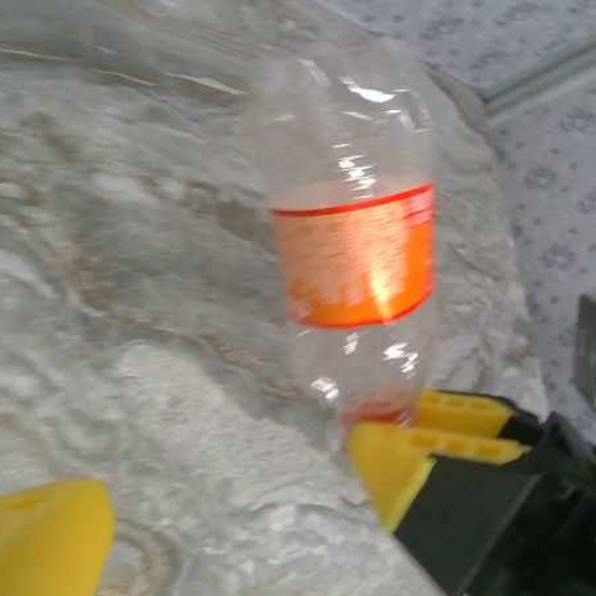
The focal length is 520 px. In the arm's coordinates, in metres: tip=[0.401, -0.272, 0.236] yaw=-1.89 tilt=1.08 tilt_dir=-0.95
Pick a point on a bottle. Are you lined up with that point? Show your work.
Bottle: at (343, 140)
Where the gripper would land if lowered vertically: (13, 501)
Offset right in the image ≈ 0.017 m
Offset up in the image ≈ 0.102 m
Image right, in the arm's axes = (cos(yaw), sin(yaw)) = (cos(-1.89), sin(-1.89)) = (-0.314, -0.949)
Image up, in the arm's axes = (-sin(yaw), cos(yaw)) = (0.949, -0.314)
Move = offset right · image right + offset up · image up = 0.017 · (-0.314, -0.949) + 0.102 · (0.949, -0.314) = (0.091, -0.048) m
Goal = tip + move = (0.401, -0.272) + (0.091, -0.048) = (0.492, -0.320) m
Length of the move = √(0.091² + (-0.048)²) = 0.103 m
Lined up (within 0.02 m)? 0.103 ≥ 0.02, so no
